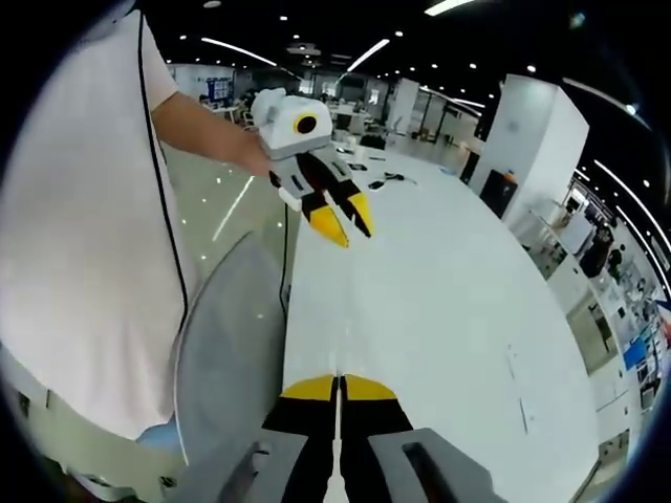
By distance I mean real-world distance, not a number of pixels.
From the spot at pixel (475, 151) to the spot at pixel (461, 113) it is 3.8 m.
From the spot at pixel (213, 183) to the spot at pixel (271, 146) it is 3.3 m.
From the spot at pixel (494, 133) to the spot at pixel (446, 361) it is 3.4 m.
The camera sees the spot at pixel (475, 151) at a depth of 2.8 m.
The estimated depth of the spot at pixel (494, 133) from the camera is 2.1 m.
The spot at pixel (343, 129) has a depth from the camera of 4.9 m.
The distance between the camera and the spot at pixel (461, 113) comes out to 4.7 m.
